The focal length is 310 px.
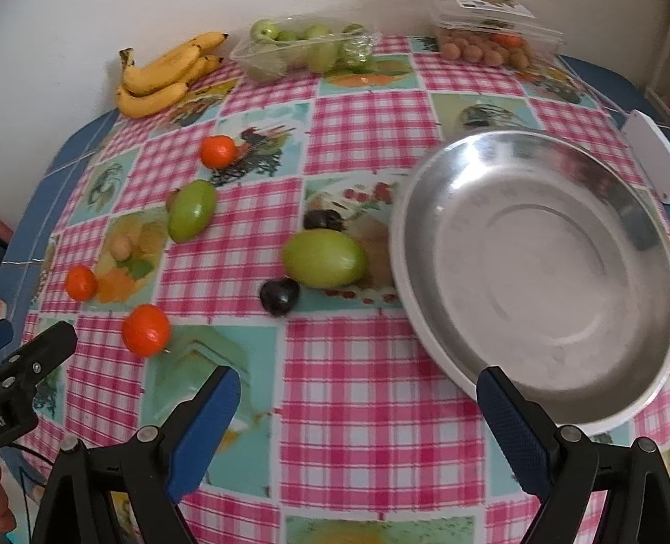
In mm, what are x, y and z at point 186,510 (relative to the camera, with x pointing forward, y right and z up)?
(148, -107, -162)

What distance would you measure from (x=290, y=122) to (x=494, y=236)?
23.0 centimetres

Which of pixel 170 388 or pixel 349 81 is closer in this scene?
pixel 170 388

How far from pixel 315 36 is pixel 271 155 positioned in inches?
9.01

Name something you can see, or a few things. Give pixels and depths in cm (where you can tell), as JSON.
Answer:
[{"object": "steel bowl", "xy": [534, 260], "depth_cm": 18.9}, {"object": "white box", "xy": [658, 164]}, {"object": "green mango", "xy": [324, 260], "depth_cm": 18.1}]

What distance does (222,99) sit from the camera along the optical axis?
1.165 ft

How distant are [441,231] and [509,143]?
0.103 metres

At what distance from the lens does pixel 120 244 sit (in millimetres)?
245

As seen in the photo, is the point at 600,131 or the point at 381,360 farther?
the point at 600,131

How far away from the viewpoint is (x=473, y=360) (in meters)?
0.164

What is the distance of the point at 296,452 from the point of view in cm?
16.1

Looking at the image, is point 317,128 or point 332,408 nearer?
point 332,408

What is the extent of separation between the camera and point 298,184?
0.254 meters

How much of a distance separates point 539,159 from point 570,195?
0.042m

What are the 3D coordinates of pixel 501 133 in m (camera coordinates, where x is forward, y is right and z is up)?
(0.206, 0.132, 0.114)

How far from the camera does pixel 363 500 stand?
5.58 inches

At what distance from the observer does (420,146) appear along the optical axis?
253mm

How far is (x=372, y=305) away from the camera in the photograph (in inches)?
7.75
